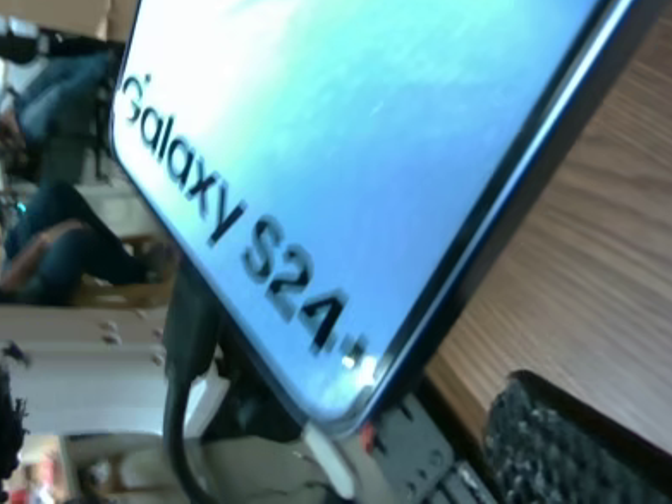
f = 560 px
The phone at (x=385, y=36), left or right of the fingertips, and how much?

right: 1.3 centimeters

